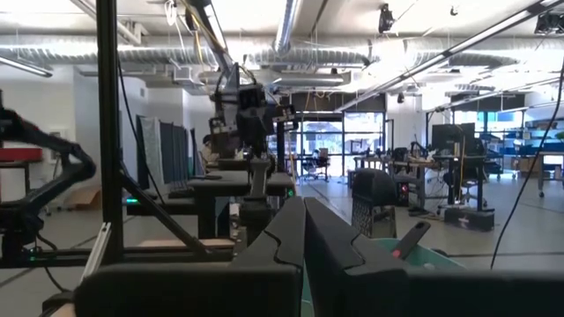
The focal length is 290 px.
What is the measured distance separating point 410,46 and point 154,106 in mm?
4499

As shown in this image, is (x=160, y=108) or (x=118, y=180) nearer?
(x=118, y=180)

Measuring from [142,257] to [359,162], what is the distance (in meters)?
4.93

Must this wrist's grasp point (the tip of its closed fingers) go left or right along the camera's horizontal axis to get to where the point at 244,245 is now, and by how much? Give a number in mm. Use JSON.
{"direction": "left", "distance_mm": 102}

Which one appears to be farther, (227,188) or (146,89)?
(146,89)

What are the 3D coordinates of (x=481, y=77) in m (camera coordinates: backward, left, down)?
(-4.974, -3.543, -1.441)

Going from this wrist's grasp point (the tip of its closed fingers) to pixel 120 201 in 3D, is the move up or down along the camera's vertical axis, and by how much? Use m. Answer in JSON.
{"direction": "down", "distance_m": 0.085}

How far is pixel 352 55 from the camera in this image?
423.1 cm

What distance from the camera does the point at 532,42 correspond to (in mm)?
4150

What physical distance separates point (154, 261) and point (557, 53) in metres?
5.88

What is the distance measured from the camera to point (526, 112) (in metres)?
4.93

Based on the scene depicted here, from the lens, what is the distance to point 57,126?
4.70m

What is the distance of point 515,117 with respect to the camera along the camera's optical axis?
4.98 meters

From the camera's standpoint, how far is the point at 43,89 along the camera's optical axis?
469.2 cm

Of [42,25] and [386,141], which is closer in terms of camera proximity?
[42,25]

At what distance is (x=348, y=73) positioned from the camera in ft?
17.10

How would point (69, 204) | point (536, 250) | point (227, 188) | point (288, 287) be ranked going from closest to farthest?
point (288, 287) < point (227, 188) < point (536, 250) < point (69, 204)

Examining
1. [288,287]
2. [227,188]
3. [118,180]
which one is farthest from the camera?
[227,188]

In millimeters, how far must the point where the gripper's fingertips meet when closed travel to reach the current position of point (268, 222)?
646

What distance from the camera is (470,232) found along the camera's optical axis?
3.38 metres

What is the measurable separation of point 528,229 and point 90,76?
22.730 feet

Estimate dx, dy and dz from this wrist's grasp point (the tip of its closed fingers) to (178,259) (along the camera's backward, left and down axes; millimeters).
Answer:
(-612, 265, 232)

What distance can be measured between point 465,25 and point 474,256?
306.1 centimetres

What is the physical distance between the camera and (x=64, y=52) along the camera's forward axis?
4.13m

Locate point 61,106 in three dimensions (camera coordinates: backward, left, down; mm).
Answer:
(-4714, 3620, -883)

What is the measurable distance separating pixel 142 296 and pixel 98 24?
0.85 m

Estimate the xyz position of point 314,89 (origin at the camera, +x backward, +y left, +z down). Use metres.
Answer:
(-5.370, -0.651, -1.326)
